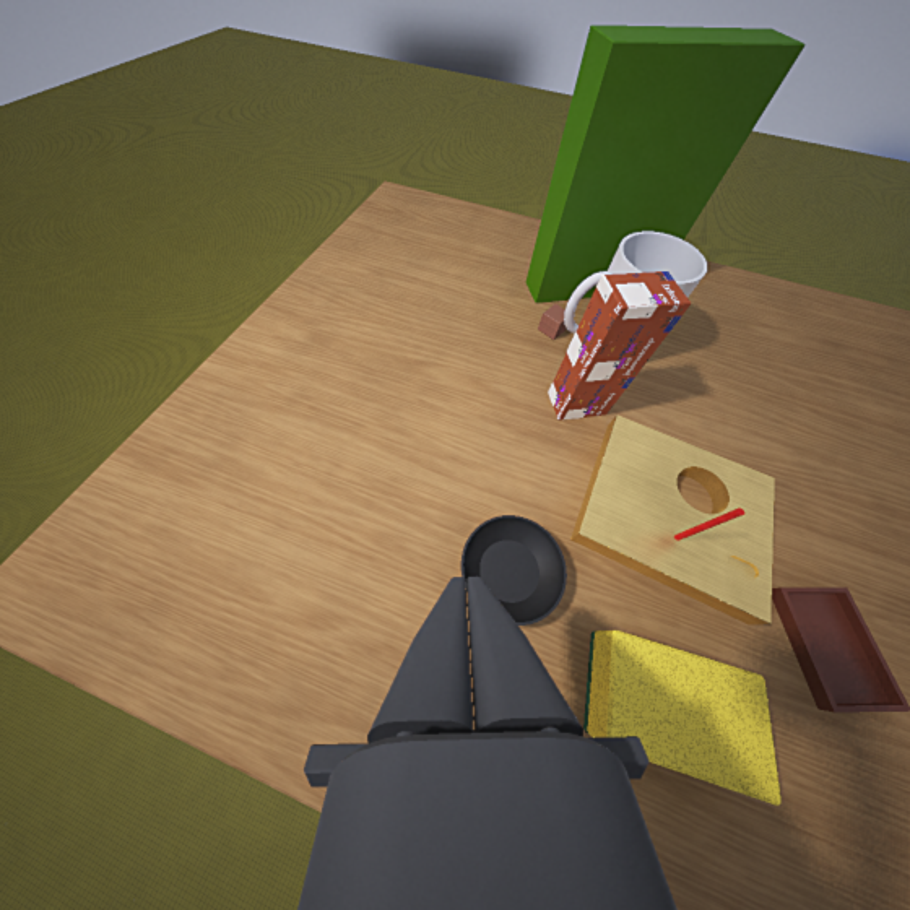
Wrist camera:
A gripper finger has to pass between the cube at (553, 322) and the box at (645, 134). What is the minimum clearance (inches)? 1.3
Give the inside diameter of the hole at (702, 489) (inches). 1.8
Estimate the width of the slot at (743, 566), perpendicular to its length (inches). 0.5
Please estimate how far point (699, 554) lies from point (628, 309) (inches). 7.9
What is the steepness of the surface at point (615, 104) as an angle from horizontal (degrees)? 90
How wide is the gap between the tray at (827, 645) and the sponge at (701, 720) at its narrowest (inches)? 2.5
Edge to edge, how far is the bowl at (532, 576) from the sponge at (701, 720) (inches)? 1.4
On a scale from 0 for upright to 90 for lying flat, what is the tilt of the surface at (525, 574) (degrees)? 90
